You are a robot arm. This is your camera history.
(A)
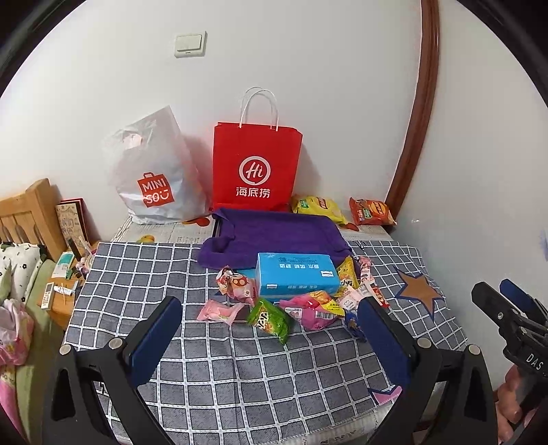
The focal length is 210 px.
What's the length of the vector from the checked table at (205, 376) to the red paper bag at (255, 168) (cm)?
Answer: approx. 49.0 cm
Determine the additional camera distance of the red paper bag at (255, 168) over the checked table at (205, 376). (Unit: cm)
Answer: approx. 29.2 cm
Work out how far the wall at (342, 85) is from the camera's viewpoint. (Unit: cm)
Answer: approx. 50.1 cm
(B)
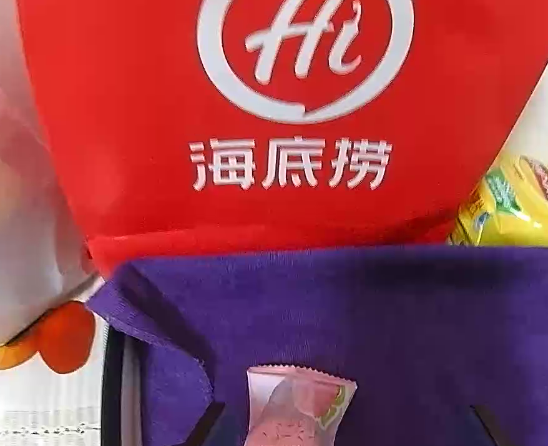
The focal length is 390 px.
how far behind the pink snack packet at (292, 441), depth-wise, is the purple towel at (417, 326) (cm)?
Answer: approx. 6.6 cm
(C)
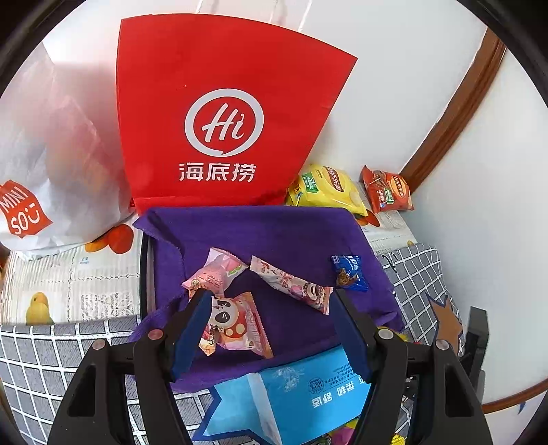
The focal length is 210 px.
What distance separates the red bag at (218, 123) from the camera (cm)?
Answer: approx. 18.9 cm
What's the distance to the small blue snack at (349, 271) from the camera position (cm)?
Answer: approx. 29.8 cm
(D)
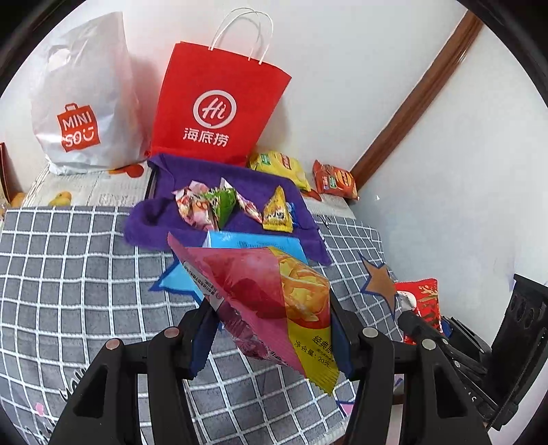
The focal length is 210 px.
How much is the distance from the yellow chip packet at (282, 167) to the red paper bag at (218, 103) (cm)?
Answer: approx. 25.0 cm
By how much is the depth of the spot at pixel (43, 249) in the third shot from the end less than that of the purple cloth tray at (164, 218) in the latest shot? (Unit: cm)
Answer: 12.5 cm
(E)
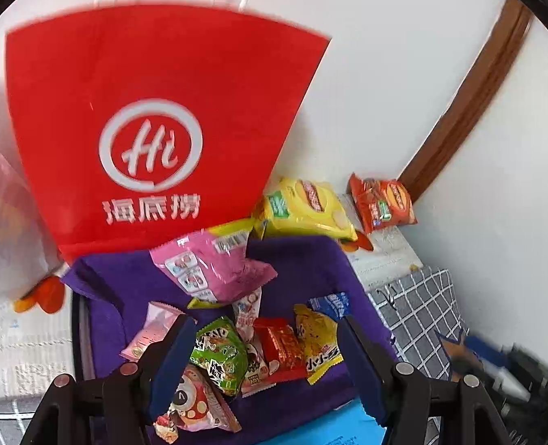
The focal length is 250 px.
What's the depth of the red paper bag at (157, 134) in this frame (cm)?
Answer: approx. 16.5 cm
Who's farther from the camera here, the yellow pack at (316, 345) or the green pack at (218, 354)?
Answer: the yellow pack
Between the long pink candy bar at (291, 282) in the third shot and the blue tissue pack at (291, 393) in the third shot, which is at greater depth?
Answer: the long pink candy bar
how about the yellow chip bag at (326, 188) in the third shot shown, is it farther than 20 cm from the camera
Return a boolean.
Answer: true
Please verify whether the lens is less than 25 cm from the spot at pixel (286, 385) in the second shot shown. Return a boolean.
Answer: true
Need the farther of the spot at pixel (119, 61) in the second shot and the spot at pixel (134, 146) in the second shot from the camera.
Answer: the spot at pixel (134, 146) in the second shot
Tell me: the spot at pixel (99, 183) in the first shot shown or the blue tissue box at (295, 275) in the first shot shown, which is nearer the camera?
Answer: the blue tissue box at (295, 275) in the first shot shown
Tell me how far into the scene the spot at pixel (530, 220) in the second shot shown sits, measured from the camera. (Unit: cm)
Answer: approx. 24.6 cm
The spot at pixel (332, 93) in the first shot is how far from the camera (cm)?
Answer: approx. 51.6 cm
